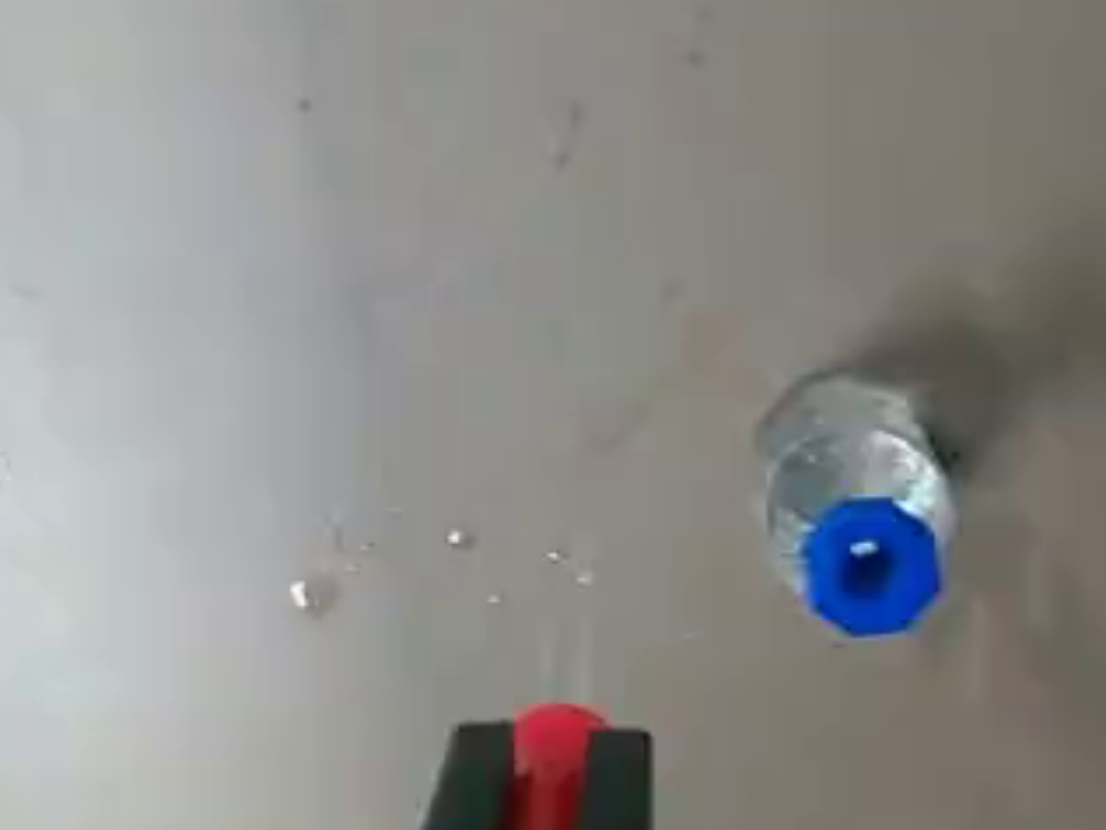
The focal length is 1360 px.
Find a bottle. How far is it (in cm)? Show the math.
Pixel: (855, 478)
Opposite edges: (763, 512), (951, 495)
Size in the image = sqrt((951 - 763)^2 + (512 - 495)^2) = 189 px
Actual size ≈ 5.4 cm
Distance = focal length * actual size / size in the image = 1360 * 5.4 / 189 = 38.9 cm
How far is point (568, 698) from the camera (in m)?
0.47
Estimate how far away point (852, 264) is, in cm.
43.4
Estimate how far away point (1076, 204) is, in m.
0.43
